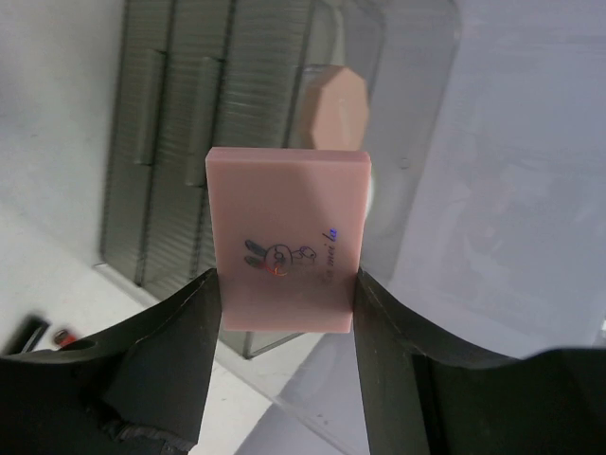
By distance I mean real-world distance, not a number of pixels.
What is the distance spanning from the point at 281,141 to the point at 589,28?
308 mm

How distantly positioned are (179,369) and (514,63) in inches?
15.80

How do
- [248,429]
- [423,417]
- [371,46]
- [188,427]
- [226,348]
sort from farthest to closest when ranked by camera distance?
[248,429], [371,46], [226,348], [188,427], [423,417]

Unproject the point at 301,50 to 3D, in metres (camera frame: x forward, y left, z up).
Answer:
(0.172, 0.001, 0.085)

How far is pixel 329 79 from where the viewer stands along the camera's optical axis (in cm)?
22.5

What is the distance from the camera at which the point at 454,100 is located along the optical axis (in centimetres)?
40.4

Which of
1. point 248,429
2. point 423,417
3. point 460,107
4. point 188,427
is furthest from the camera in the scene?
point 248,429

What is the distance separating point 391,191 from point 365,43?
152 millimetres

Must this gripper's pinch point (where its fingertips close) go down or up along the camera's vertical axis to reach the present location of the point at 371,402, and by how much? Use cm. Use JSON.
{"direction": "down", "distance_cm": 3.2}

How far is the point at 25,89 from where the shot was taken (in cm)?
21.7

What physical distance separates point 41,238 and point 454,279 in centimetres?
52.6

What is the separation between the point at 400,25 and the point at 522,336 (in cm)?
48.2

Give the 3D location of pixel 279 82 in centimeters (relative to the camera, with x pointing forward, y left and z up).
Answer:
(17.8, 1.1, 7.2)

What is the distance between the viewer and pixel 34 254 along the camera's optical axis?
0.25 meters

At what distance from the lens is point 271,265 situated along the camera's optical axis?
0.14 meters

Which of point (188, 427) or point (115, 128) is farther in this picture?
point (115, 128)

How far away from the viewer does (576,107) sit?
1.131 feet

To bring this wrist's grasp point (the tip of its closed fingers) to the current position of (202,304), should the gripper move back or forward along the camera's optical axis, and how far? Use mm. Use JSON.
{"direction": "back", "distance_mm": 36}

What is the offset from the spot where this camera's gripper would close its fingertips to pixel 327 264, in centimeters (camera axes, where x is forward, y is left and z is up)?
(-1.4, -1.5, 0.5)

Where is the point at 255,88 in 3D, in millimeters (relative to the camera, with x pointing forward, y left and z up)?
(186, 24, 73)

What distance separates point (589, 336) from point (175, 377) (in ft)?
1.89

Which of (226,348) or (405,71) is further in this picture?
(405,71)

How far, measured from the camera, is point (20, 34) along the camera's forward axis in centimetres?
20.7

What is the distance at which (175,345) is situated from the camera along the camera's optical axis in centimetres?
9.0

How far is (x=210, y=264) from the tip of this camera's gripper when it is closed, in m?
0.08

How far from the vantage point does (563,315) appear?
19.25 inches

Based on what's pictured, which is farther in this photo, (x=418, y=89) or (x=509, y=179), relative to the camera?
(x=509, y=179)
